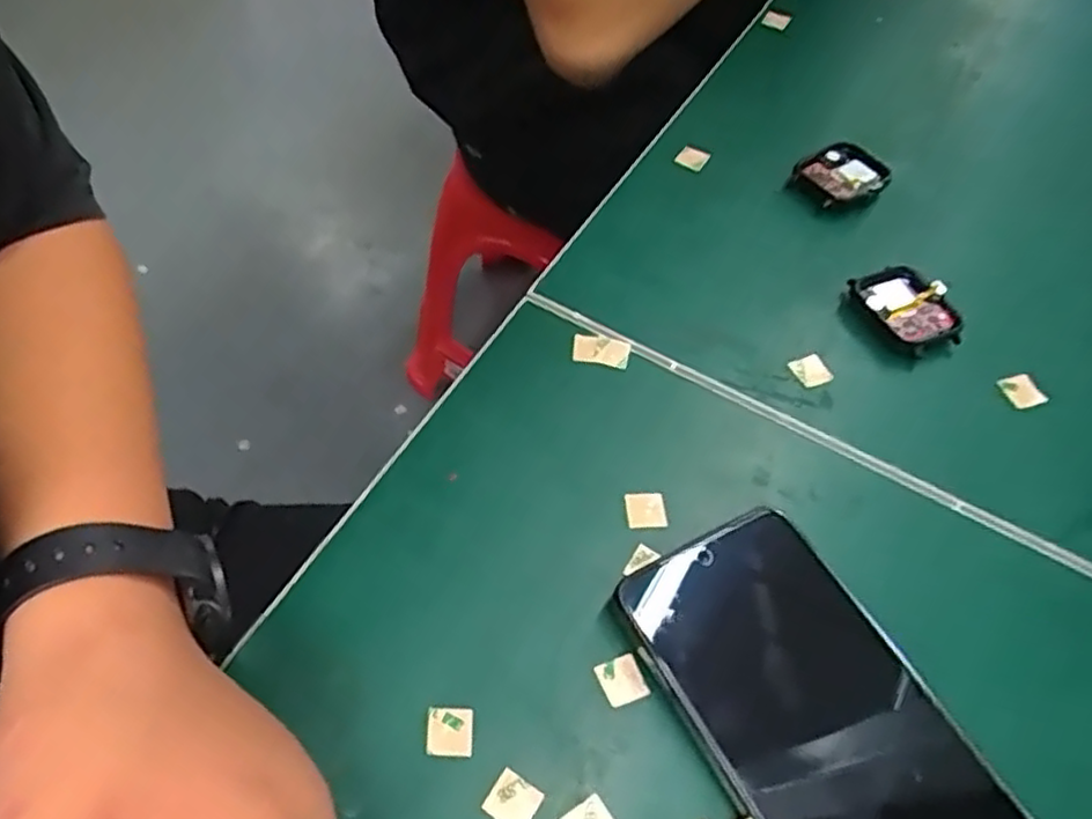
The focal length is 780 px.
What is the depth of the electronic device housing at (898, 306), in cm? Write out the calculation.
Opposite edges: (847, 282), (960, 342)
Actual size ≈ 6.0 cm
Size in pixels = sqrt((960 - 847)^2 + (342 - 282)^2) = 128 px
Depth = focal length * actual size / size in pixels = 780 * 6.0 / 128 = 36.6 cm
